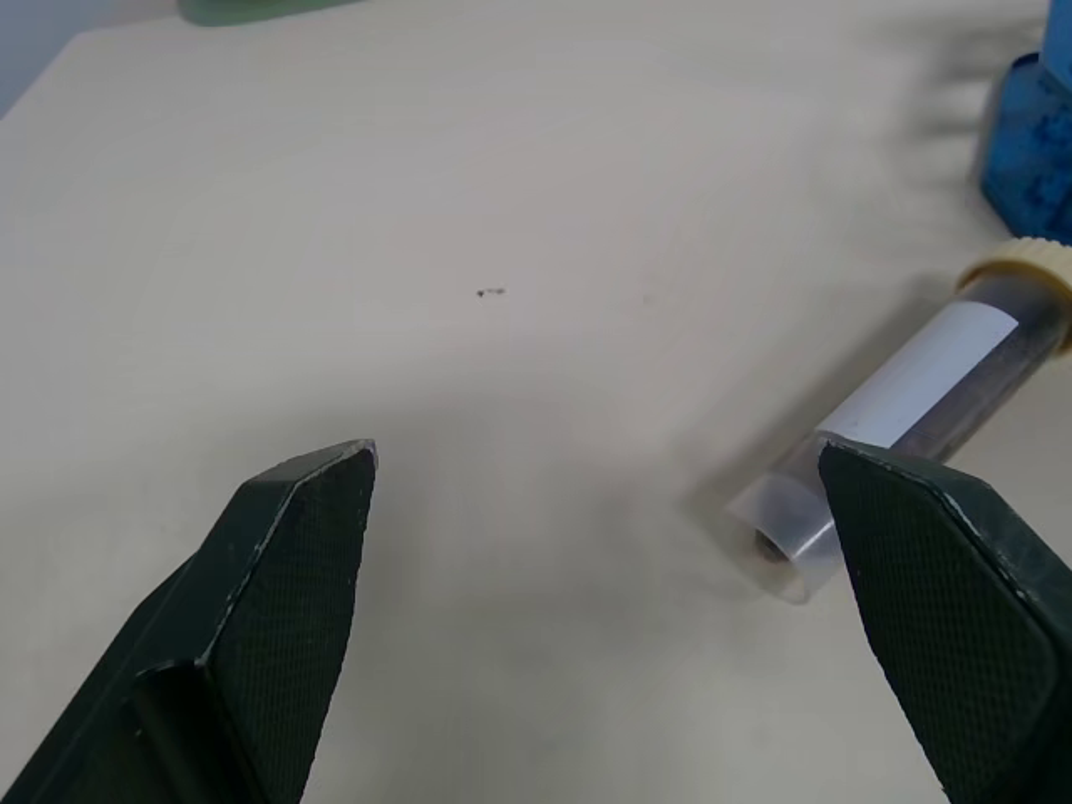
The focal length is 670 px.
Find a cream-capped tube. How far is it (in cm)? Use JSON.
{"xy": [932, 394], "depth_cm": 15.9}
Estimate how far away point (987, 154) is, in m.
0.239
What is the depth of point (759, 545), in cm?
16.3
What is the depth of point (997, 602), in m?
0.063
